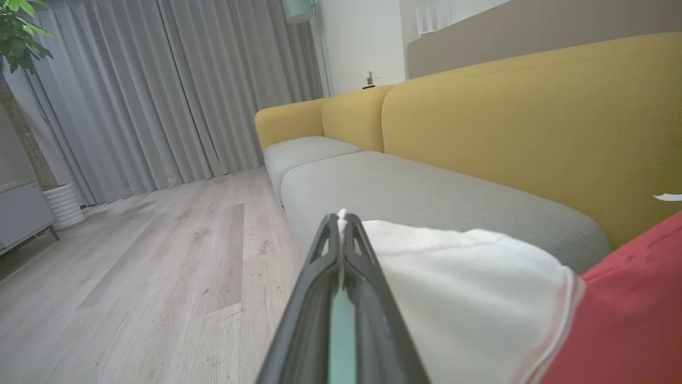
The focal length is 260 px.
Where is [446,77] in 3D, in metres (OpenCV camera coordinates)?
(0.404, -0.479, 0.978)

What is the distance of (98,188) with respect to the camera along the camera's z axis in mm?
2819

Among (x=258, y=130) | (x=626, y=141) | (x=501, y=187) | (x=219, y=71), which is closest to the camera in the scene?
(x=626, y=141)

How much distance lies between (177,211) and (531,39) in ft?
8.099

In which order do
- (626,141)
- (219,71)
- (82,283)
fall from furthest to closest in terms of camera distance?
1. (219,71)
2. (82,283)
3. (626,141)

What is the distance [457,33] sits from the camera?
45.86 inches

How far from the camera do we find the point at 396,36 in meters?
1.605

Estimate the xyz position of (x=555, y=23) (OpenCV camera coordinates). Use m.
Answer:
(0.687, -0.575, 0.785)

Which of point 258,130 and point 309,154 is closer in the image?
point 309,154

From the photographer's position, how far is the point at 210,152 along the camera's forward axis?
314.1 centimetres

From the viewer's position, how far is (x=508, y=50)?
0.966 meters

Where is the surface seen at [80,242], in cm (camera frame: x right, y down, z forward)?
(-189.8, 28.9, 181.9)

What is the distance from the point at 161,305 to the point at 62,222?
2048mm

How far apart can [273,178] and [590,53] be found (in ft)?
4.979

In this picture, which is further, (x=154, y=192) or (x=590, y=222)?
(x=154, y=192)

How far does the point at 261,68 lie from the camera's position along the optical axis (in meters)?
3.058

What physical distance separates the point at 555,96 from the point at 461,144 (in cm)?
33.1

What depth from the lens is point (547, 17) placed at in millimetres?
806

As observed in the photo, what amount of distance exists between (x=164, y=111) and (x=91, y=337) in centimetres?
268.5

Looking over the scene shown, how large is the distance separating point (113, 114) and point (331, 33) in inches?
97.47

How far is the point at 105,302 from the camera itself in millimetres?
1099

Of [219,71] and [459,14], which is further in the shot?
[219,71]

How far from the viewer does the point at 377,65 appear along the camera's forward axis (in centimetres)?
191.0
